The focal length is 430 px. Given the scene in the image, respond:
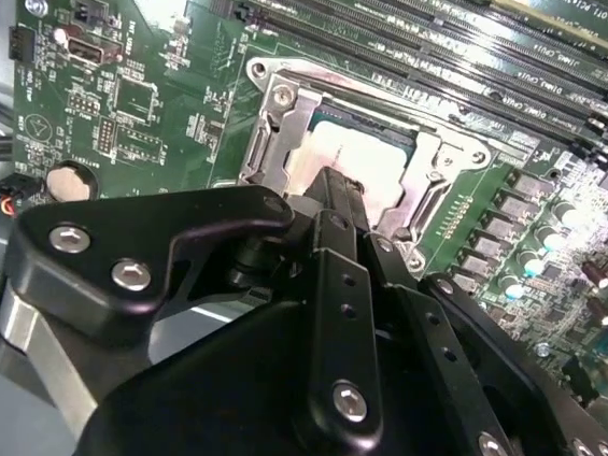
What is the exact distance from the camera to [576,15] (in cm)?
14.4

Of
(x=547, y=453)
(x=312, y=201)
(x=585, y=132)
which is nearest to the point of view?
(x=547, y=453)

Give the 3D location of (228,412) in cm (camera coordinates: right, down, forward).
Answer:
(-1.1, 2.6, 6.1)

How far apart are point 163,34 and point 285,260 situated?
0.109 meters

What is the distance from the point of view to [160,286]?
0.071 m

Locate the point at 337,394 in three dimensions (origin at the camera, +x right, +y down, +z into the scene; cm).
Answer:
(0.5, 2.5, 6.3)

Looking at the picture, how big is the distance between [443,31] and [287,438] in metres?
0.144

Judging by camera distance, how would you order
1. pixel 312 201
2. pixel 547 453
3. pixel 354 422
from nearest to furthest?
pixel 354 422 → pixel 547 453 → pixel 312 201

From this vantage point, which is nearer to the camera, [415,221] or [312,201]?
[312,201]

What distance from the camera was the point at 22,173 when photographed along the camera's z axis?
0.199 metres

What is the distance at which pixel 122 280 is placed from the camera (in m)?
0.068

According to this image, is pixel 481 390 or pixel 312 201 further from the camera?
pixel 312 201

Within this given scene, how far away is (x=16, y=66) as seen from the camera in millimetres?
174

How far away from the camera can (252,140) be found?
174mm

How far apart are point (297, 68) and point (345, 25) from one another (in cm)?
2.4

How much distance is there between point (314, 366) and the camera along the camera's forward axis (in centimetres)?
6.7

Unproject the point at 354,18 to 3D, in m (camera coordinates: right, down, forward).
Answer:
(0.018, -0.075, 0.150)

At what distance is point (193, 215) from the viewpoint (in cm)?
9.2

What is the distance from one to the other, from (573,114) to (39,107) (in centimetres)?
21.8

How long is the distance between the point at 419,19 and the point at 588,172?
94 mm

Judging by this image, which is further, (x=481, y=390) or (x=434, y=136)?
(x=434, y=136)

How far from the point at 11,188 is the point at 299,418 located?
0.610 ft

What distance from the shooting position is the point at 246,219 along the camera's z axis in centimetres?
10.0
